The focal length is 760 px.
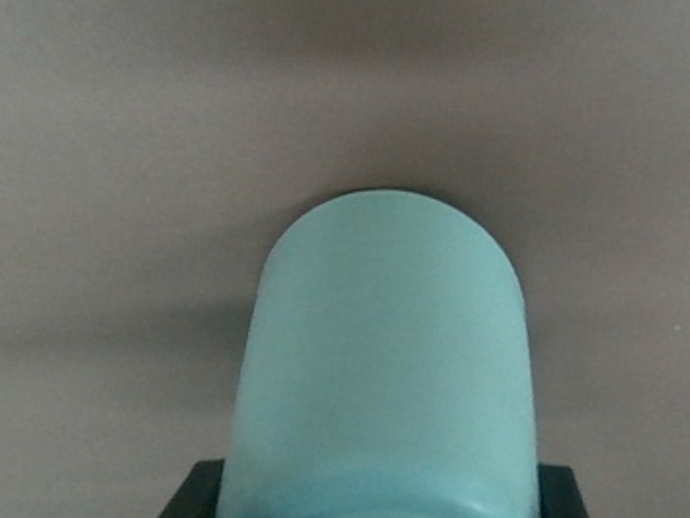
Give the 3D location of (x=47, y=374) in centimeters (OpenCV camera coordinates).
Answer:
(-7.8, 3.0, 21.3)

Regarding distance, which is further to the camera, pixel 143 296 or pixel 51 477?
pixel 51 477

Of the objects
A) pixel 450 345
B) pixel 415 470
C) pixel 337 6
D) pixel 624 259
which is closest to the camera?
pixel 415 470

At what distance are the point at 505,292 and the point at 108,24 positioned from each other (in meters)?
0.106

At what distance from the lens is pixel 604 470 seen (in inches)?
8.52

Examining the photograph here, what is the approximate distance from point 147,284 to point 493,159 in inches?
3.64

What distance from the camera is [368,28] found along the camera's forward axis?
0.544 feet

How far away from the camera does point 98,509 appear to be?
0.768 feet

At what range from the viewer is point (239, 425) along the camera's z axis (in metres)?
0.145

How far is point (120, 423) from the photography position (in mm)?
219

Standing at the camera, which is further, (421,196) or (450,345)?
(421,196)

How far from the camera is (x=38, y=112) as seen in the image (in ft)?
0.592

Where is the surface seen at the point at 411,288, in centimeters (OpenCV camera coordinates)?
(1.4, 0.6, 15.2)

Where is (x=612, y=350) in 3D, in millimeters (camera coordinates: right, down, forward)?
(72, 25, 198)

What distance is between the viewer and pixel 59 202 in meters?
0.190

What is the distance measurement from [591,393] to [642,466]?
0.032 m

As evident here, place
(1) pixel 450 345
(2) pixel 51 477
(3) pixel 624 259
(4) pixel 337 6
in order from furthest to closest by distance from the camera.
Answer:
(2) pixel 51 477, (3) pixel 624 259, (4) pixel 337 6, (1) pixel 450 345

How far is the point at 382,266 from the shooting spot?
0.516ft

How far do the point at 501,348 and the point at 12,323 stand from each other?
12.9 centimetres

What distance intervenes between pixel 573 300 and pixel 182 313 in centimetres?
10.1

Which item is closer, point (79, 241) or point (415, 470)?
point (415, 470)

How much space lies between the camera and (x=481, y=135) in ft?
0.573

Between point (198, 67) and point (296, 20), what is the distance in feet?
0.081
